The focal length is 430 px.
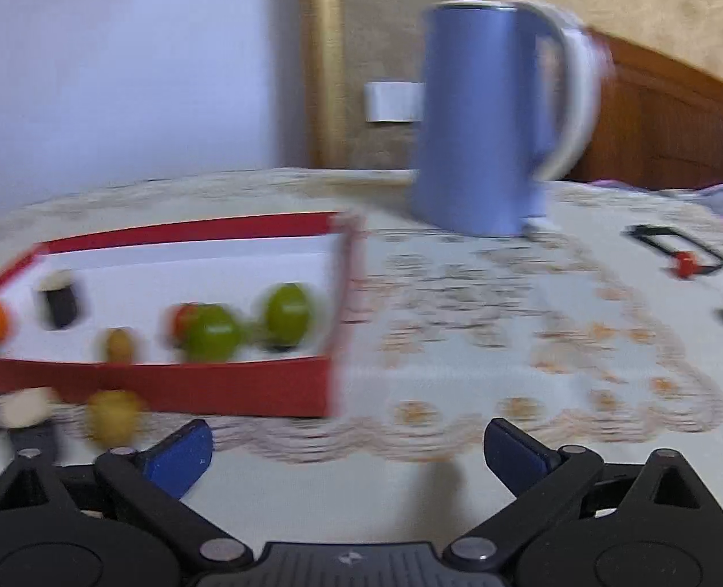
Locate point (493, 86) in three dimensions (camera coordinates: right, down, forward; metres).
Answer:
(0.117, -0.184, 0.335)

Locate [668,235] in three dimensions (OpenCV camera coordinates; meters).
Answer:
(0.375, -0.077, 0.422)

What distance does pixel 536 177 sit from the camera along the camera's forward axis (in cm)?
35.4

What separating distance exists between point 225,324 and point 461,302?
154 mm

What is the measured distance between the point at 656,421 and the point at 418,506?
5.28 inches

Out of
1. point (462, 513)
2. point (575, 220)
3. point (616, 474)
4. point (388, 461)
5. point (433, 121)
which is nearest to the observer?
point (616, 474)

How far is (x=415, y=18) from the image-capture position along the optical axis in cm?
77.0

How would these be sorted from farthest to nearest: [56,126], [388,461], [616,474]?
[56,126] > [388,461] > [616,474]

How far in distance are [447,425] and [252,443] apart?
0.288 feet

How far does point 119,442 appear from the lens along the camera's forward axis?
16.0cm

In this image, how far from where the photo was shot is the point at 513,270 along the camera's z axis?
32.6 cm

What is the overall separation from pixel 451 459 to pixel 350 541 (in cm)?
5.6

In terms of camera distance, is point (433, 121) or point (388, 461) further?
point (433, 121)

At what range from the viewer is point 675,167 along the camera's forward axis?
0.91 metres

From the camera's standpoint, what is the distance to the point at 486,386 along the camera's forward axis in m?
0.21

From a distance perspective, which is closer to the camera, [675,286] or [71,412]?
[71,412]

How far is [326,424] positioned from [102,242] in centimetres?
28.6

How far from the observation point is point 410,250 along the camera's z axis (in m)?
0.36

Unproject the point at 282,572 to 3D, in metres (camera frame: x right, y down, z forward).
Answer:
(-0.011, 0.038, 0.048)

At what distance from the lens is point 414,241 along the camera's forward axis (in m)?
0.38

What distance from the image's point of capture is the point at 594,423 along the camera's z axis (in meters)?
0.18

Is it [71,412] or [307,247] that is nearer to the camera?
[71,412]
